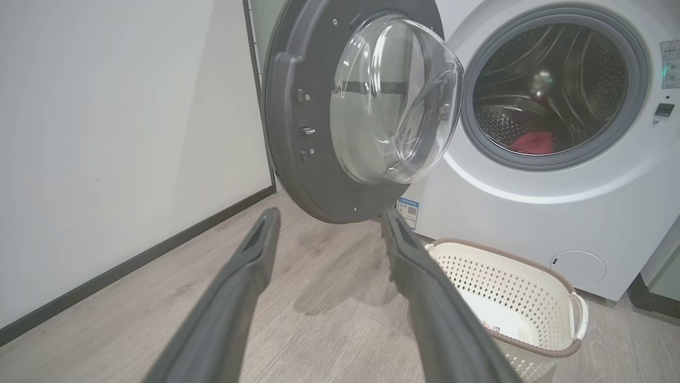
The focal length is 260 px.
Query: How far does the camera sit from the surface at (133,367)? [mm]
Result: approx. 585 millimetres
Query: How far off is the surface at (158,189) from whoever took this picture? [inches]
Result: approx. 34.2 inches
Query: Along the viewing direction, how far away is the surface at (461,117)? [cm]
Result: approx. 66.9 centimetres
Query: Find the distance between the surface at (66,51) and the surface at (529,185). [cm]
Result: approx. 118.3 centimetres
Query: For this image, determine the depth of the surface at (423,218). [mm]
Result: approx. 867 millimetres
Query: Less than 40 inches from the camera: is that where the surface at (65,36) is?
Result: yes
